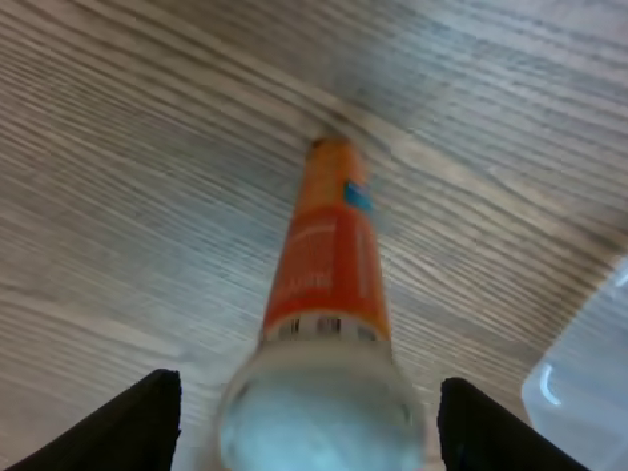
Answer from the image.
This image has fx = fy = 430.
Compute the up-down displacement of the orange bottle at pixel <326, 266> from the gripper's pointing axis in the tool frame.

Up by 1 in.

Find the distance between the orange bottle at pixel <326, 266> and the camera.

Around 4 in.

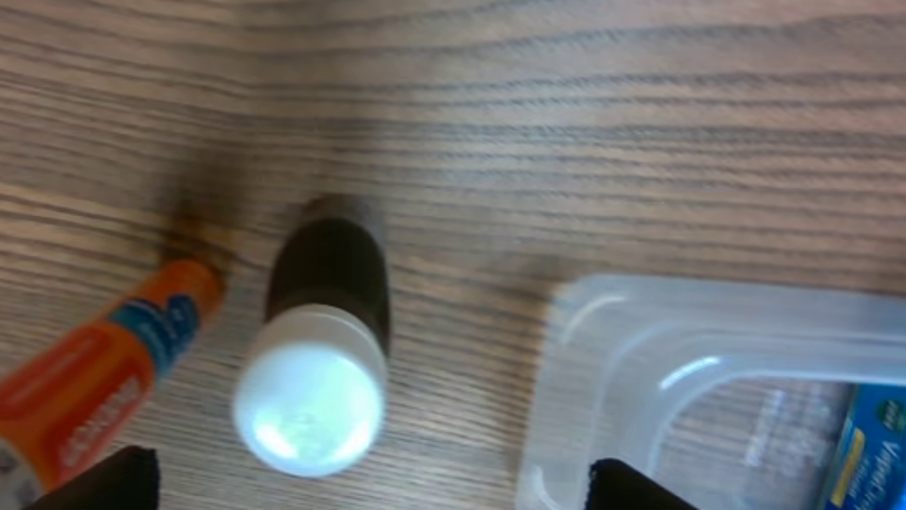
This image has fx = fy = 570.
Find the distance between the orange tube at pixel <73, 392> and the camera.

Around 5 in.

